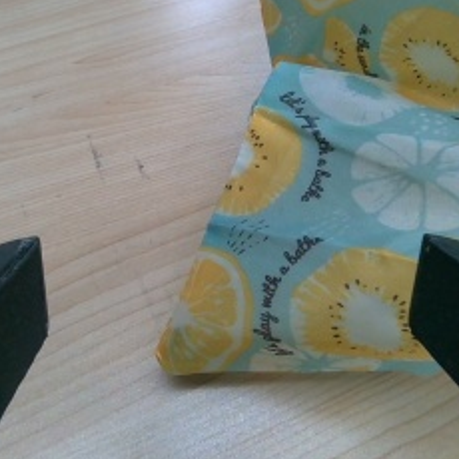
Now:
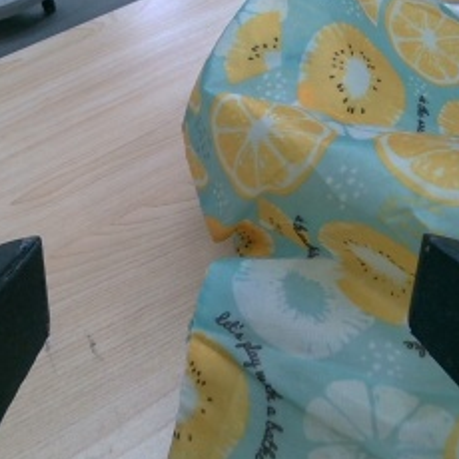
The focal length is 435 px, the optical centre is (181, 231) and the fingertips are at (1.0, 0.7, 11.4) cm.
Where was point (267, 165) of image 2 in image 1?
out of view
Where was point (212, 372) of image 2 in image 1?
[270, 136]
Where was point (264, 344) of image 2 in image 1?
[322, 116]
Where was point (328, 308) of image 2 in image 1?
[384, 94]
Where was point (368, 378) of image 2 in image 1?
[416, 134]
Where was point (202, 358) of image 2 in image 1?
[262, 127]
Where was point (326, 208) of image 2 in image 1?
out of view
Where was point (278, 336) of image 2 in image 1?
[336, 108]
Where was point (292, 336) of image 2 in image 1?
[350, 107]
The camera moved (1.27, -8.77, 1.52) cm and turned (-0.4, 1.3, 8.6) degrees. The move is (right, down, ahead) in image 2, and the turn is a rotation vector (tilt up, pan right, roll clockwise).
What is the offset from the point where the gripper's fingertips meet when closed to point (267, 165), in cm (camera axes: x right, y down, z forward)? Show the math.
In image 1: out of view, so can't triangulate
Estimated depth ≈ 15.5 cm
Right of the camera = (x - centre x) · depth / focal length = (267 - 181) · 15.5 / 435 = 3.1 cm
Down from the camera = (y - centre y) · depth / focal length = (165 - 231) · 15.5 / 435 = -2.4 cm
From the fingertips = (right, down, depth) - fingertips = (3.1, -2.4, 15.5) - (1.0, 0.7, 11.4) = (2.1, -3.1, 4.1) cm
Between the fingers? no
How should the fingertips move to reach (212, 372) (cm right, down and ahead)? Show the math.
In image 1: (270, 136)
Lens distortion: small
Corrected for the turn = (270, 136) rotated by (0.4, -1.3, -8.6) degrees = (245, 122)
Disparity in y = 122 - 372 = -250 px
Pixels from centre = 122 - 231 = -109 px
Depth = (focal length · move down - pixels from centre · move ahead) / disparity = (435 · (-8.77) - (-109) · 1.52) / (-250) = (-3814.95 - (-165.68)) / (-250) = -3649.27 / (-250) = 14.6 cm
Right of the camera = (x - centre x) · depth / focal length = (212 - 181) · 14.6 / 435 = 1.0 cm
Down from the camera = (y - centre y) · depth / focal length = (372 - 231) · 14.6 / 435 = 4.7 cm
From the fingertips = (right, down, depth) - fingertips = (1.0, 4.7, 14.6) - (1.0, 0.7, 11.4) = (0.0, 4.0, 3.2) cm
Between the fingers? no
